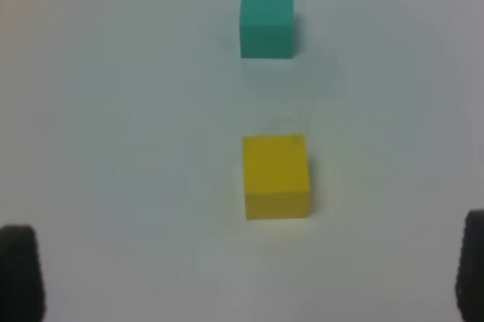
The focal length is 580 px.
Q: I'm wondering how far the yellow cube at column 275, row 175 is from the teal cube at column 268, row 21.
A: 12.8 cm.
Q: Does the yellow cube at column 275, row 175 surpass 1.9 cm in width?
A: Yes.
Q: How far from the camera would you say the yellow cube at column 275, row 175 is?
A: 35.5 cm.
